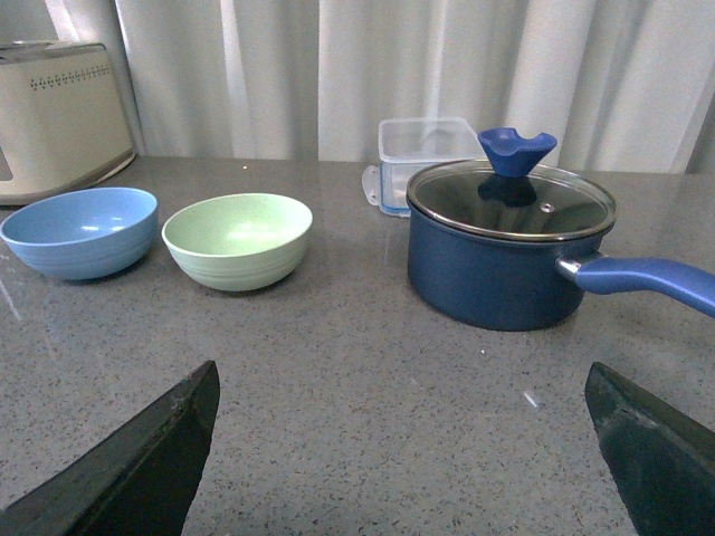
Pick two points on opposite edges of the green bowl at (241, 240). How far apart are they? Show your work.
Actual size ~ 12.6 cm
Edge pixels: (164, 242), (307, 242)
Apparent size = 307 - 164 = 143 px
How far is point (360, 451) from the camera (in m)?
0.27
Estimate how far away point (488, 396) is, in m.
0.30
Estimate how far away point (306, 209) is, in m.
0.43
